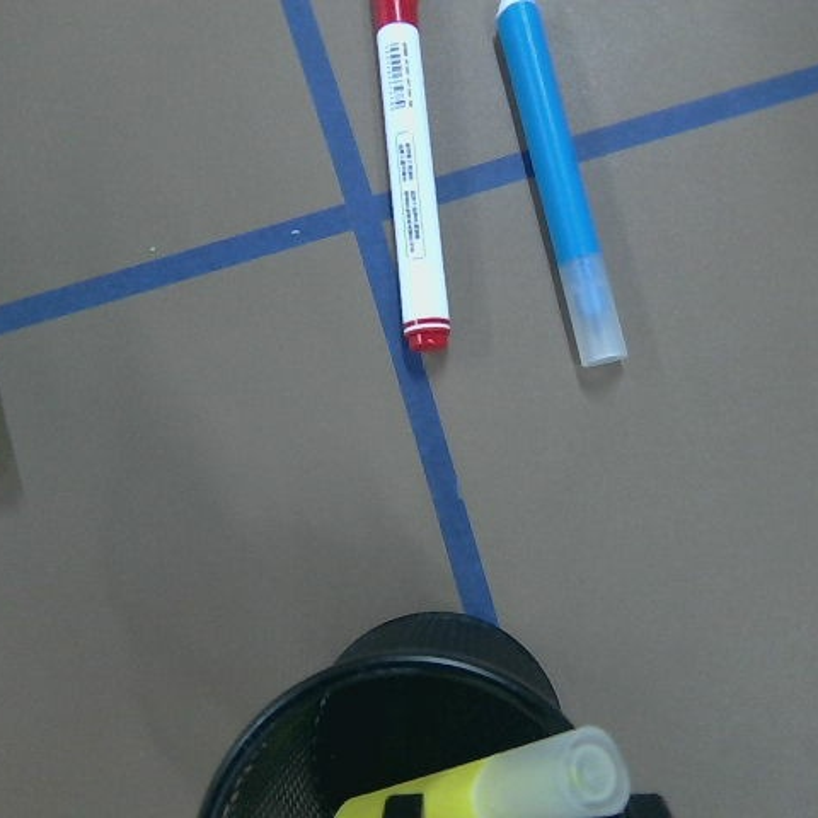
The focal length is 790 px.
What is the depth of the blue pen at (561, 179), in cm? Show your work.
Actual size ≈ 1.4 cm
Endpoints: (538, 186), (580, 175)
Size in the image = √((580 − 538)² + (186 − 175)²) = 43 px
Distance from the camera = focal length × actual size / size in the image = 790 × 1.4 / 43 = 25.7 cm
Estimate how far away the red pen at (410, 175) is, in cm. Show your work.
Actual size ≈ 1.5 cm
Endpoints: (390, 177), (434, 173)
Size in the image = √((434 − 390)² + (177 − 173)²) = 44 px
Distance from the camera = focal length × actual size / size in the image = 790 × 1.5 / 44 = 26.9 cm
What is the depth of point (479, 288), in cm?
27.4
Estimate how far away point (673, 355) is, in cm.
27.0
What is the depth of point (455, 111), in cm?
28.3
